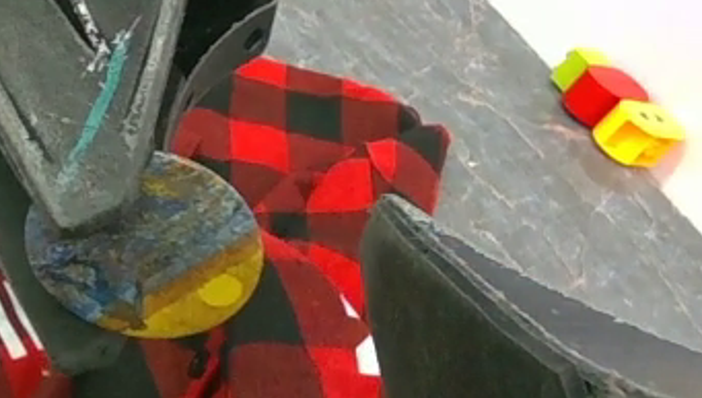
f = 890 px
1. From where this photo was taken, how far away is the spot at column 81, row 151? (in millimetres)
Somewhere near 140 millimetres.
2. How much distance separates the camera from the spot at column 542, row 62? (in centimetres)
Close to 78 centimetres.
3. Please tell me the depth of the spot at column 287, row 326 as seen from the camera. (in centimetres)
I'd estimate 32 centimetres.
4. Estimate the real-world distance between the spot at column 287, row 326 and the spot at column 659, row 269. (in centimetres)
approx 40 centimetres
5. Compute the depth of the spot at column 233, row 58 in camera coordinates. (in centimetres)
That's 24 centimetres.
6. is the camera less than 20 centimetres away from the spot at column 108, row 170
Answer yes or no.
Yes
